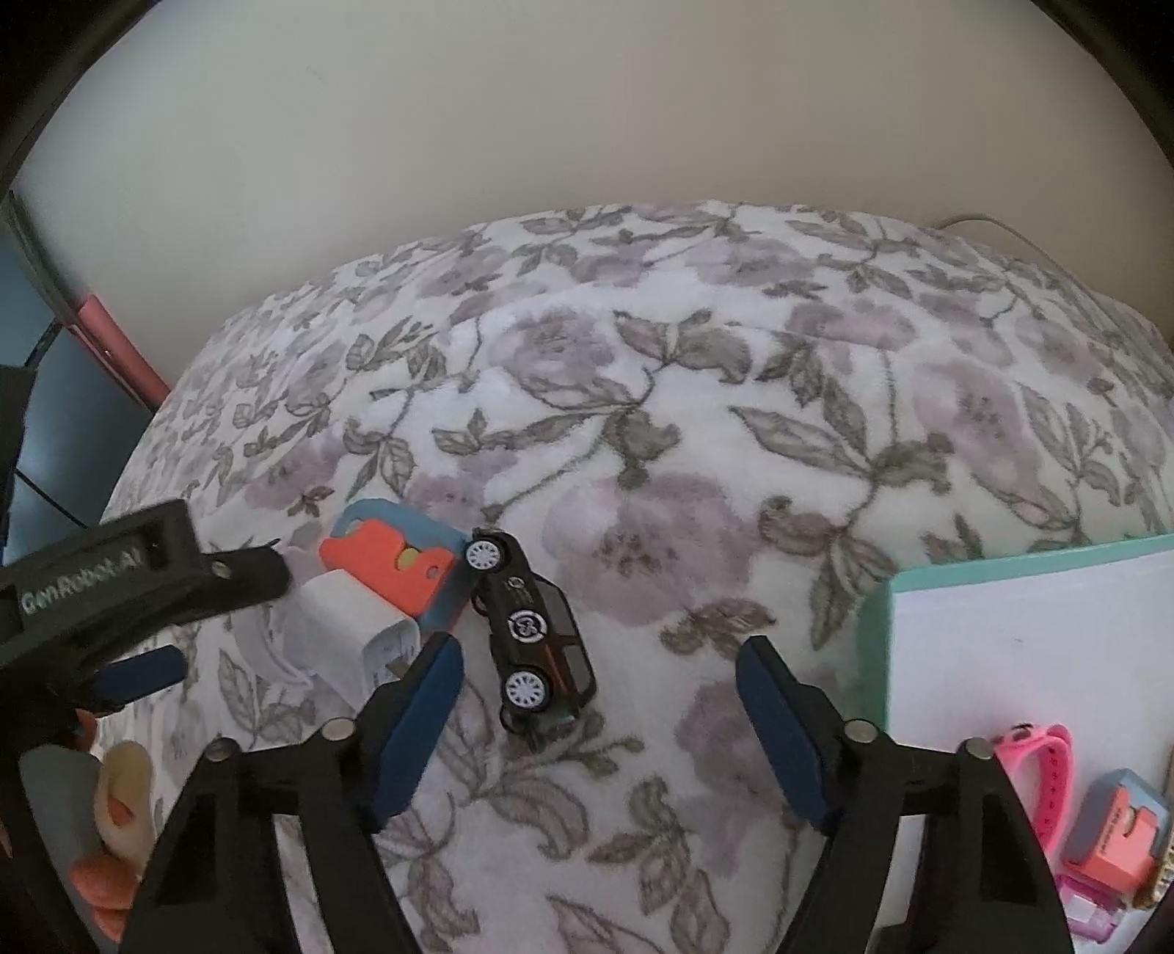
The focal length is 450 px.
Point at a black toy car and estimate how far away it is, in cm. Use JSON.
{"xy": [536, 643], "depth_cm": 12.2}
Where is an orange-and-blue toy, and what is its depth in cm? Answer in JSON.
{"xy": [409, 558], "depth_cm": 15.8}
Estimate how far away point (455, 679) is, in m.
0.10
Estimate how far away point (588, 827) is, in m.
0.12
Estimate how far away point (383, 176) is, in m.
0.33
